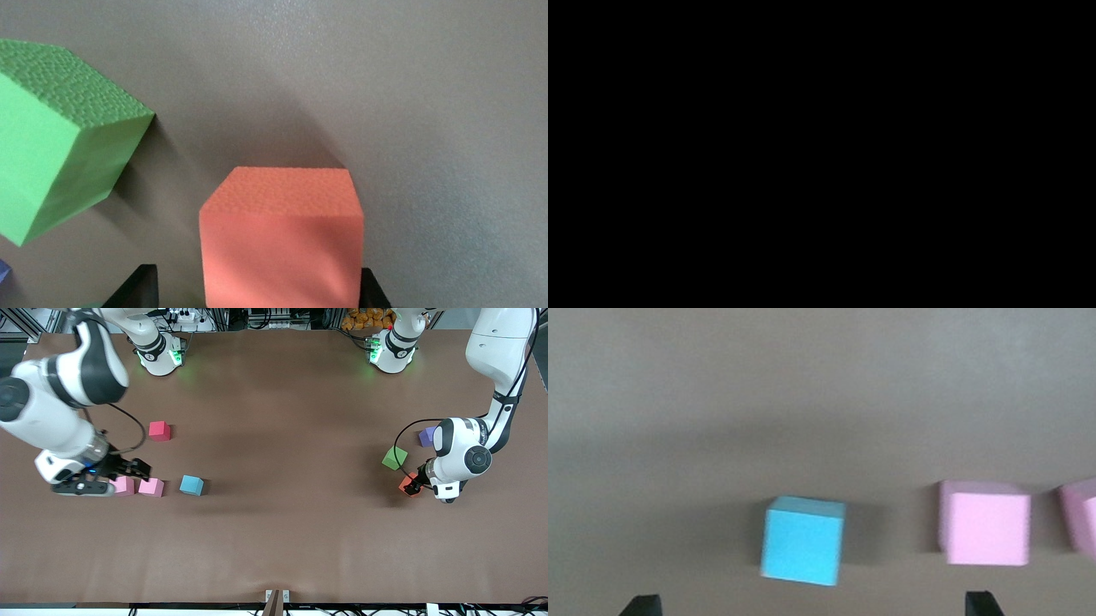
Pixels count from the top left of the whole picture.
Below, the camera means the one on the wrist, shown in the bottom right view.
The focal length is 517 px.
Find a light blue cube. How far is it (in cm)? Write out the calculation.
Location: (804, 542)
Edges: (797, 582), (807, 497)
Apparent size = sqrt((807 - 797)^2 + (582 - 497)^2) = 86 px
Physical size ≈ 7.4 cm
Distance = focal length * physical size / apparent size = 517 * 7.4 / 86 = 44.5 cm
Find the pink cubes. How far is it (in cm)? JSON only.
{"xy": [985, 522], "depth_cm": 42.1}
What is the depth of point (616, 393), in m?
0.490
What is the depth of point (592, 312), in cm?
48.8
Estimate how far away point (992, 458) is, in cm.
47.6
